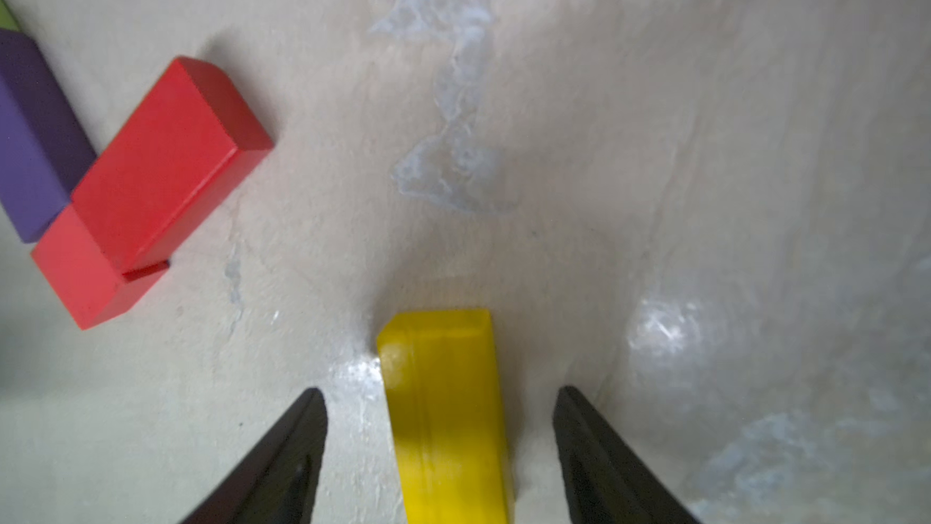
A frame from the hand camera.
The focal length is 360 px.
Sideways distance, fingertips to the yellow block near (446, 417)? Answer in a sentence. The off-center distance of the yellow block near (446, 417) from the gripper centerline is 0.1cm to the right.
